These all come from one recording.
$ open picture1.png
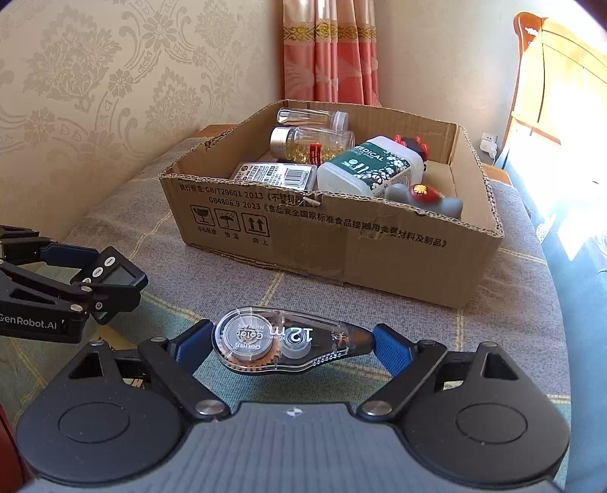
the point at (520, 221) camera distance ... 26.3 centimetres.
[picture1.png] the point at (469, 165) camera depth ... 22.7 centimetres.
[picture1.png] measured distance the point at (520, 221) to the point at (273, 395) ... 33.5 centimetres.
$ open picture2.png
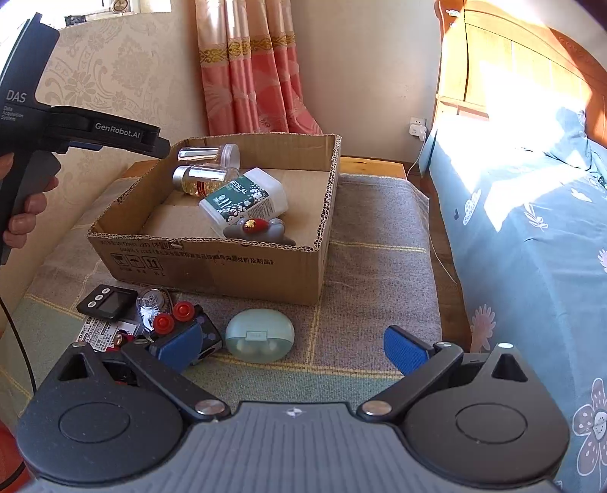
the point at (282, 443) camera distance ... 4.4 centimetres.
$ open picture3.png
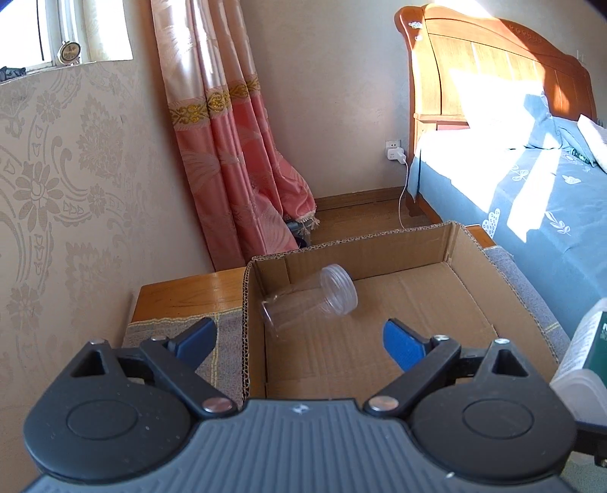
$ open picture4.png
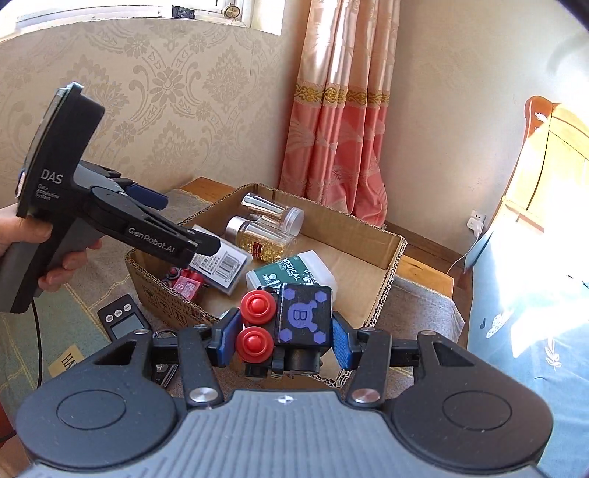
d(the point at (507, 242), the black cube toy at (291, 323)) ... 112.3 centimetres.
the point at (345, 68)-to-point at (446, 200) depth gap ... 53.8 centimetres.
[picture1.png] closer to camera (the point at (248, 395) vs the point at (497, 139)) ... The point at (248, 395).
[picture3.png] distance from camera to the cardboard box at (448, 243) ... 32.2 centimetres.
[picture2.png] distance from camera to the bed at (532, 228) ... 48.9 centimetres.
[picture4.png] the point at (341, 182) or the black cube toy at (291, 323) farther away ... The point at (341, 182).
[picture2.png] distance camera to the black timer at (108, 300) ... 26.6 centimetres.
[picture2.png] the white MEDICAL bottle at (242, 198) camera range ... 29.3 centimetres.
